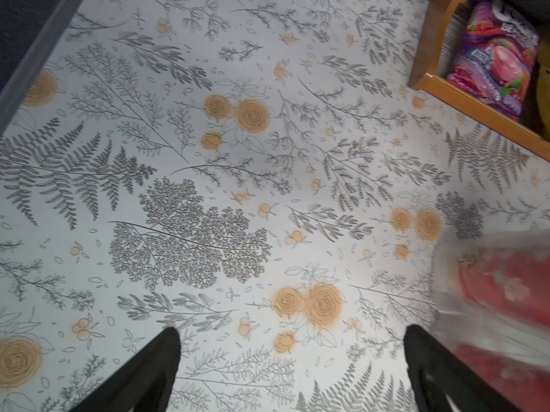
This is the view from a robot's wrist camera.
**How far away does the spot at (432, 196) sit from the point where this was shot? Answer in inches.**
11.8 in.

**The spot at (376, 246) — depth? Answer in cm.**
27.7 cm.

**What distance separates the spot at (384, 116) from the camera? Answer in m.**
0.303 m.

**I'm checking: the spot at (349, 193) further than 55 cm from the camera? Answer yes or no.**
No.

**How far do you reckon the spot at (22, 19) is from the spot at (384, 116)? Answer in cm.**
41.9 cm.

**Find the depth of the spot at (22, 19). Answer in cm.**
25.7 cm.

